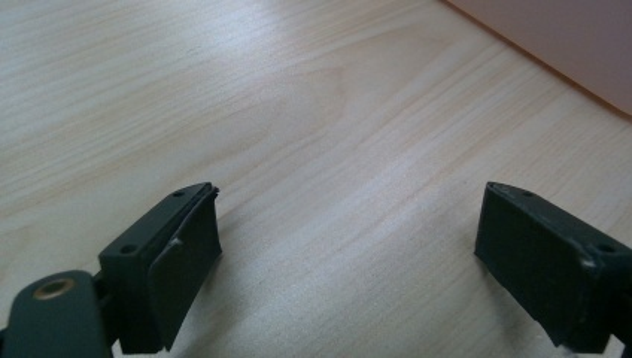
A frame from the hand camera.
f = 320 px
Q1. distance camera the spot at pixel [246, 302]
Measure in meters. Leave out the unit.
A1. 0.095

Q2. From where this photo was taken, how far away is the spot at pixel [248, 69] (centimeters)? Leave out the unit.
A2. 14.0

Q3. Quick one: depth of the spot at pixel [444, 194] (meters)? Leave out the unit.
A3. 0.112

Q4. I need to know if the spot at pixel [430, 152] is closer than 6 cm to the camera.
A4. No.

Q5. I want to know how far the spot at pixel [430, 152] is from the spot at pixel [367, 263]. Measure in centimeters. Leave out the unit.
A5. 4.9

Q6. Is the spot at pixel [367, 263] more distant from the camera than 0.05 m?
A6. Yes.

